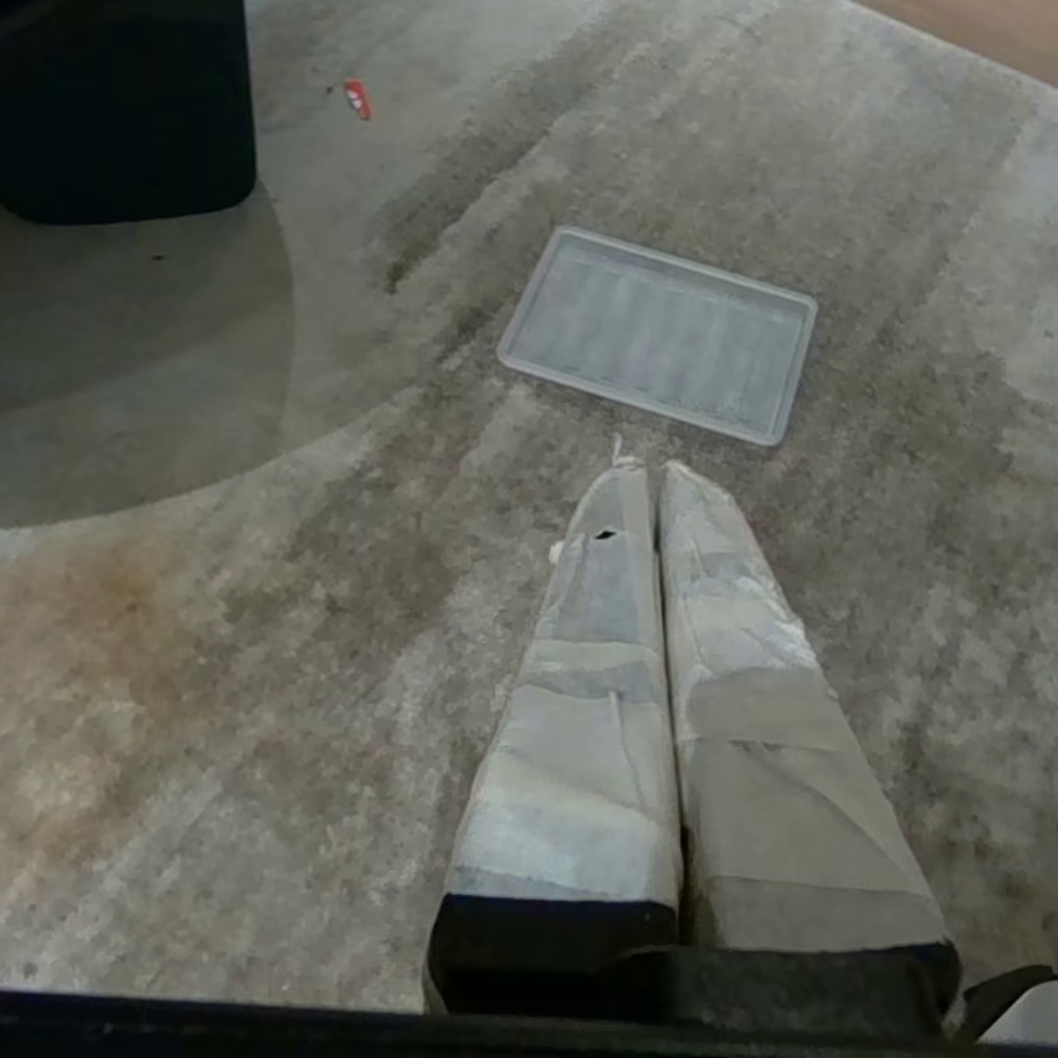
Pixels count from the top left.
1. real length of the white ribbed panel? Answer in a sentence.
The longest side of the white ribbed panel is approximately 0.275 metres.
